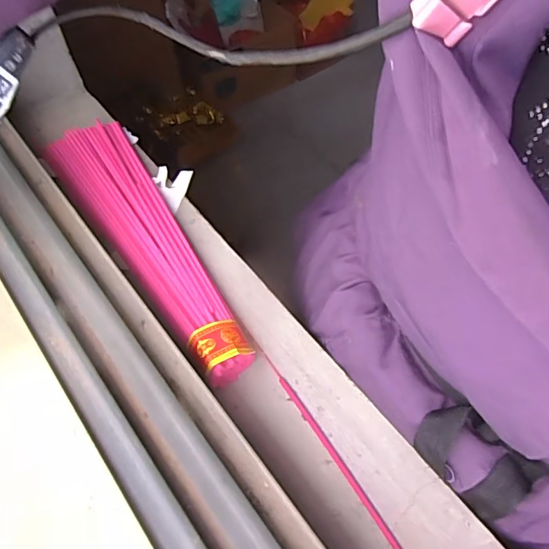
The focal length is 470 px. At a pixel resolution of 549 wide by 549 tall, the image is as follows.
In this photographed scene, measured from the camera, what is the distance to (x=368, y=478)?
0.311 metres

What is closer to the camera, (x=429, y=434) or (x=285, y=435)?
(x=429, y=434)

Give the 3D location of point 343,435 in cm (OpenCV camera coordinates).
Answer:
(4.8, 11.2, 32.8)

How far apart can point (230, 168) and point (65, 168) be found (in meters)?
1.302

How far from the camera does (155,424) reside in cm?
30.5

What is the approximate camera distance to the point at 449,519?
11.76 inches

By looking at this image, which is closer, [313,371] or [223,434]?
[223,434]

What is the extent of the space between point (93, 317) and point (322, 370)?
175 millimetres

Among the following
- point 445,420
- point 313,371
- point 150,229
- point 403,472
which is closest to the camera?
point 445,420

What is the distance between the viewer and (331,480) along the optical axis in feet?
1.024

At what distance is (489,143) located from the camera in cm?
14.5

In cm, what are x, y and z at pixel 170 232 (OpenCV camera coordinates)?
(-9.1, -3.7, 41.5)

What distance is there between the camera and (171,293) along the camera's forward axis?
1.189ft

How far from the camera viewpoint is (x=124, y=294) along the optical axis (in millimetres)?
357

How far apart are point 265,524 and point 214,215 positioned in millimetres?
1478

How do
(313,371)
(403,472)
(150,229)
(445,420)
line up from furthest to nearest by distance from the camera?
(150,229)
(313,371)
(403,472)
(445,420)

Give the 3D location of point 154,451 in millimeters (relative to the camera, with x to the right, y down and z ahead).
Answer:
(-76, 112, 298)

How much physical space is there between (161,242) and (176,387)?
138 mm

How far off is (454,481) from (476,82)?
24.4 centimetres

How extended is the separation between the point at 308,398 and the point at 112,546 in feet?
0.517

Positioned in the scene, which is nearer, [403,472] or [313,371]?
[403,472]

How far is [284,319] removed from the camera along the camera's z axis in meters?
0.377

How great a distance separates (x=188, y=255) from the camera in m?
0.397
